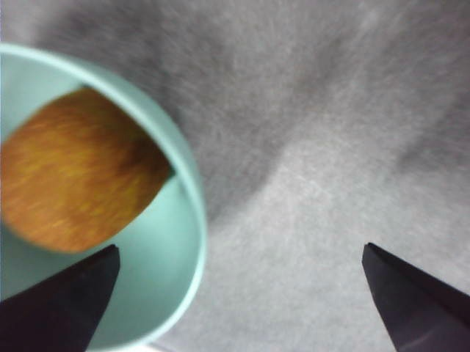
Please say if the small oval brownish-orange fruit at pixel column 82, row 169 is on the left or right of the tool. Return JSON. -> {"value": "left"}
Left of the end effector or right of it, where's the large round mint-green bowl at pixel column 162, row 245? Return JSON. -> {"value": "left"}
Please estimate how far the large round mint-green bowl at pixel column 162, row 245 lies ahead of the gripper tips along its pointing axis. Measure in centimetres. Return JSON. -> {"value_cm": 3}
